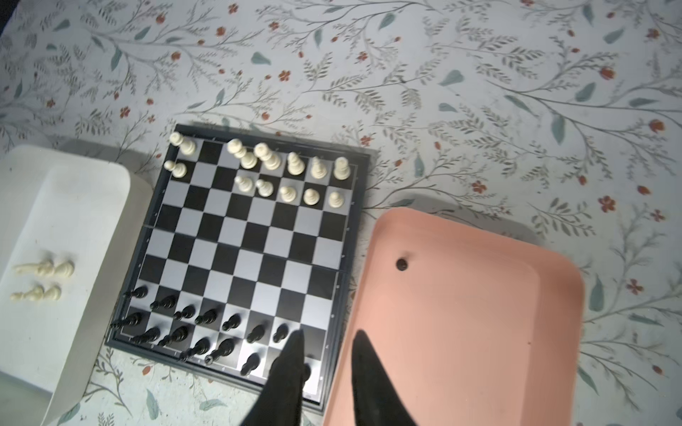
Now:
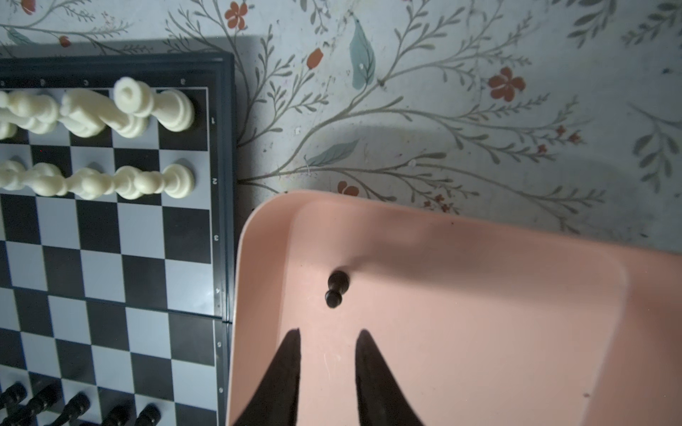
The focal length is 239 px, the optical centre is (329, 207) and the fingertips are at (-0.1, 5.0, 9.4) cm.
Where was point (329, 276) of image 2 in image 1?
[397, 259]
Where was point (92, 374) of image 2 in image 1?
[249, 301]
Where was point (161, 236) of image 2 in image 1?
[318, 225]
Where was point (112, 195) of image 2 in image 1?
[298, 201]
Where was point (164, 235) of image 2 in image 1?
[320, 224]
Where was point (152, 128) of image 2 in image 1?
[327, 176]
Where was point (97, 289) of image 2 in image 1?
[272, 249]
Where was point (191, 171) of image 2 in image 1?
[343, 196]
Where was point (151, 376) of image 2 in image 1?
[289, 304]
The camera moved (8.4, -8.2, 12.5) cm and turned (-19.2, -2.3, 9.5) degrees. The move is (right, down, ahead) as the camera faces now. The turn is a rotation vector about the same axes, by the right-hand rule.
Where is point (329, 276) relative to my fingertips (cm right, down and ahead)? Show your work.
Same point in image 1: (397, 259)
Lens distortion: small
Corrected for the turn = (397, 259) rotated by (19.2, 2.3, -9.5) degrees = (408, 166)
Shift in y = 166 − 276 = -110 px
Pixels from centre = 166 − 207 = -41 px
Depth = (focal length × move down − pixels from centre × move ahead) ÷ shift = (239 × (-8.2) − (-41) × 12.5) ÷ (-110) = (-1959.8 − (-512.5)) ÷ (-110) = -1447.3 ÷ (-110) = 13.2 cm
Right of the camera ≈ 0.0 cm
Down from the camera ≈ 3.6 cm
From the fingertips = (right, down, depth) − fingertips = (0.0, 3.6, 13.2) − (-0.1, 5.0, 9.4) = (0.1, -1.4, 3.8) cm
Would closing now pinch that exact spot? no
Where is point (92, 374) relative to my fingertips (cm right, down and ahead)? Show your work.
Same point in image 1: (249, 301)
Lens distortion: small
Corrected for the turn = (249, 301) rotated by (19.2, 2.3, -9.5) degrees = (274, 226)
Shift in x = 274 − 92 = 182 px
Pixels from centre = 274 − 329 = -55 px
Depth = (focal length × move right − pixels from centre × move ahead) ÷ shift = (239 × 8.4 − (-55) × 12.5) ÷ 182 = (2007.6 − (-687.5)) ÷ 182 = 2695.1 ÷ 182 = 14.8 cm
Right of the camera ≈ -14.7 cm
Down from the camera ≈ 9.8 cm
From the fingertips = (right, down, depth) − fingertips = (-14.7, 9.8, 14.8) − (-0.1, 5.0, 9.4) = (-14.6, 4.8, 5.4) cm
Would closing now pinch that exact spot? no
